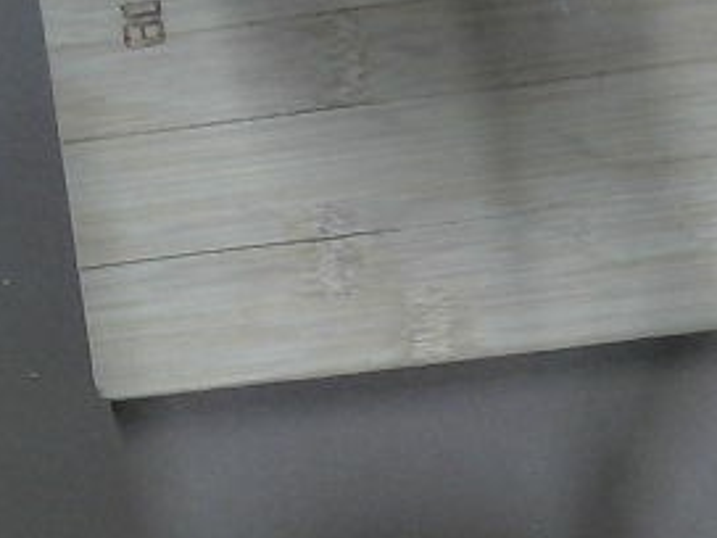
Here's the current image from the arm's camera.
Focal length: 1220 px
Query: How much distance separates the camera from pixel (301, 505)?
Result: 0.319 m.
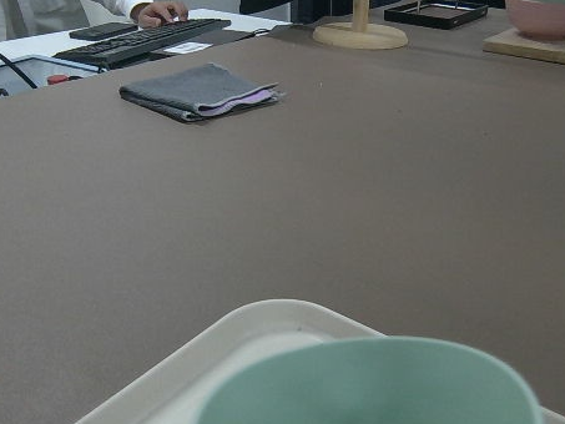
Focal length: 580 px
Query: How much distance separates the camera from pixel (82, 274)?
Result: 0.330 m.
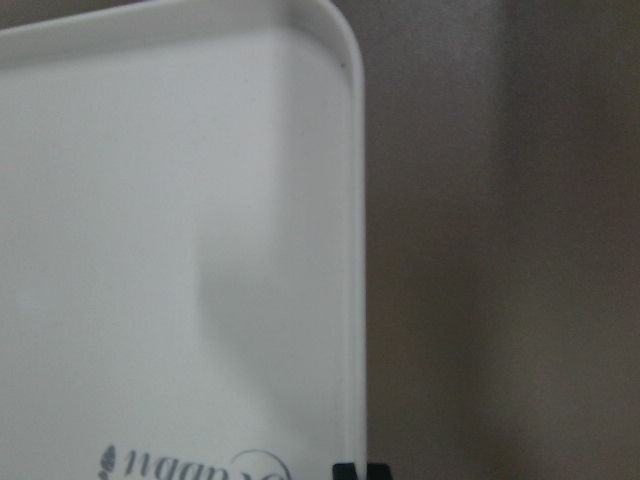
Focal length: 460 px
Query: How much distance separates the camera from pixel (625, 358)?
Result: 0.243 m.
